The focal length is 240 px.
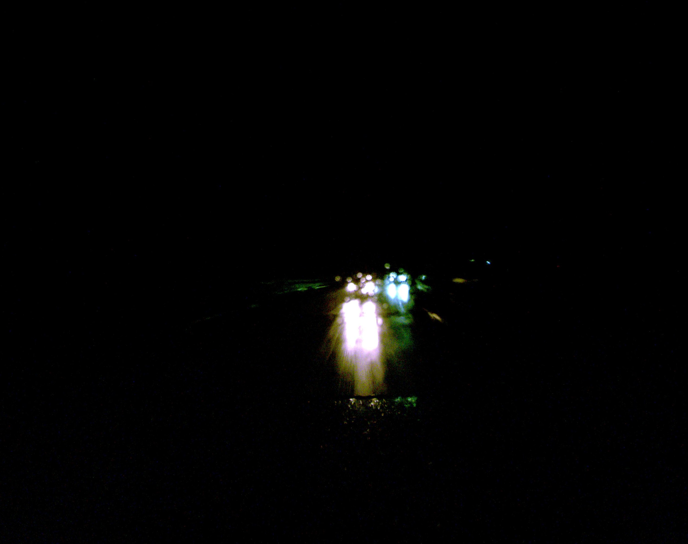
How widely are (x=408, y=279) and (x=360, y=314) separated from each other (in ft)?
85.3

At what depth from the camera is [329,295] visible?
61.2ft

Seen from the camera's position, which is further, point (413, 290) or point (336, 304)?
point (413, 290)

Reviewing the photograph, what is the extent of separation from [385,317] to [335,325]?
7.97 feet

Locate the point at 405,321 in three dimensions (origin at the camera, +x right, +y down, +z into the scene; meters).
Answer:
(2.12, 1.62, 8.51)

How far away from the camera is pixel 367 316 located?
9582 mm

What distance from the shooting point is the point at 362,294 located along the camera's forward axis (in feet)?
57.4

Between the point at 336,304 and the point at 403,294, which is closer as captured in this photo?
the point at 336,304

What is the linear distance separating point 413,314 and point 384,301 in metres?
4.27

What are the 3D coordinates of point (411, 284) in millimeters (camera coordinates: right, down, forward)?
(7017, 1070, 25546)

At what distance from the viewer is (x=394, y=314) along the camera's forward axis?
9.74 metres

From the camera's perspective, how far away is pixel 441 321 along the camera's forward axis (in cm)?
791

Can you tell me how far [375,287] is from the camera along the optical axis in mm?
16740

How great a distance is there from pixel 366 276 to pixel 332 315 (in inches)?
287

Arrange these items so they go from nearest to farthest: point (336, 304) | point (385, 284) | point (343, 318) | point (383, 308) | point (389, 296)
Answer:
1. point (343, 318)
2. point (383, 308)
3. point (336, 304)
4. point (389, 296)
5. point (385, 284)

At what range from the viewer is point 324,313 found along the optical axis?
33.6 feet

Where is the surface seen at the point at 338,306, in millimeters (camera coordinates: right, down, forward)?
(-332, 1630, 12440)

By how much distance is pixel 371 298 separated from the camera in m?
16.4

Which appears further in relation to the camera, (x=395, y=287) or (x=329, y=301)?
(x=395, y=287)

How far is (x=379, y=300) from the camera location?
14.3m

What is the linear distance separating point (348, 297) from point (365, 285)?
1.75 meters

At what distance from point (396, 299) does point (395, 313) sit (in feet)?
15.8

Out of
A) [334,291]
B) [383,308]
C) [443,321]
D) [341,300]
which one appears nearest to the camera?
[443,321]
